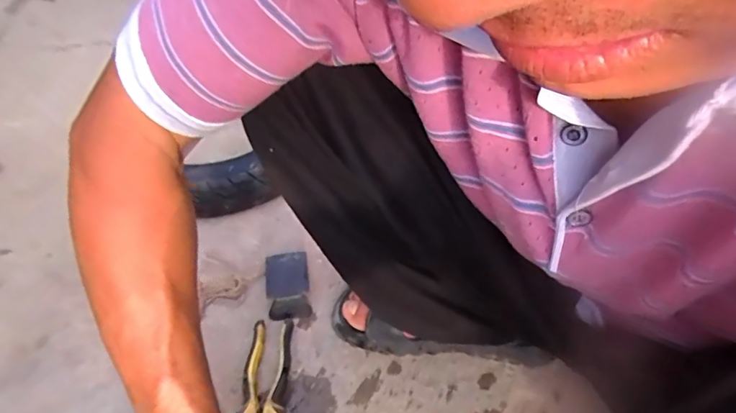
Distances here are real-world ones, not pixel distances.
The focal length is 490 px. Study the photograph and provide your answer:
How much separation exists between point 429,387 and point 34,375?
0.52 meters

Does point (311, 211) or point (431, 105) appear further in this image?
point (311, 211)

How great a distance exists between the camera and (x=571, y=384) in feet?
1.89

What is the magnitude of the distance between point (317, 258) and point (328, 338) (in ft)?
0.43

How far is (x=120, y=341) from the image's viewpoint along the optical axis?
30.4 cm

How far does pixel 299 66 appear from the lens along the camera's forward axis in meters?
0.29

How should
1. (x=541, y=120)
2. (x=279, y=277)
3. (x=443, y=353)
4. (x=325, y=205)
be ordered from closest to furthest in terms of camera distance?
(x=541, y=120), (x=325, y=205), (x=443, y=353), (x=279, y=277)

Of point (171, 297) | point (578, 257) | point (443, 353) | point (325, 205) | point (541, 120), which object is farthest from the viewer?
point (443, 353)

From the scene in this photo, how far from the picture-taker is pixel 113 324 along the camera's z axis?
0.31 m

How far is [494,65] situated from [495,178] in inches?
2.56

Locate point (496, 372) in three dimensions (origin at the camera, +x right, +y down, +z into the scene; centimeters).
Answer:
(15.7, 20.3, 59.6)

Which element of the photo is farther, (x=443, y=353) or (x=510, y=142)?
(x=443, y=353)

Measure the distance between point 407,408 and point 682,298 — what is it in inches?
16.00

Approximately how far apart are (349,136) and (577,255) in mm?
164

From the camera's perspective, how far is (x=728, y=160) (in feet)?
0.58

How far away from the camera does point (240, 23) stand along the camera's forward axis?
0.890 ft

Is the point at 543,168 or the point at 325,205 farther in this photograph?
the point at 325,205

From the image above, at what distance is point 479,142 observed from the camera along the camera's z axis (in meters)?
0.27

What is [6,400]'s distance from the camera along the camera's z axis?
2.011 feet

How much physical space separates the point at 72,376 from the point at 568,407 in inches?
24.30

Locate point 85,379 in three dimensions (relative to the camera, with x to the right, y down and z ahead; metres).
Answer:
(-0.362, 0.222, 0.623)

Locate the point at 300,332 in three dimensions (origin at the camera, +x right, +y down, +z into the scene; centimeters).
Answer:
(-9.0, 16.9, 65.3)

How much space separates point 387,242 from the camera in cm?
40.4
